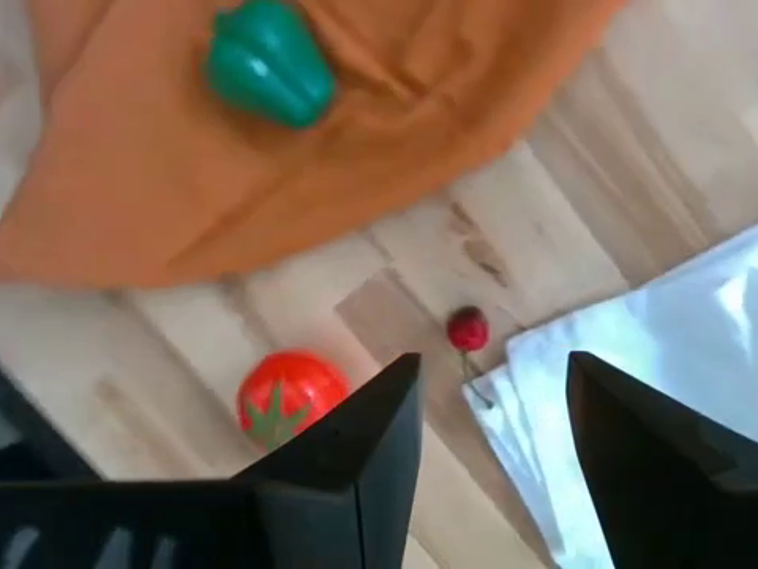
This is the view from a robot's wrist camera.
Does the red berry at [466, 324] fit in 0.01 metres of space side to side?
No.
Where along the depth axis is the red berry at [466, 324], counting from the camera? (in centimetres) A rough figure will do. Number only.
27
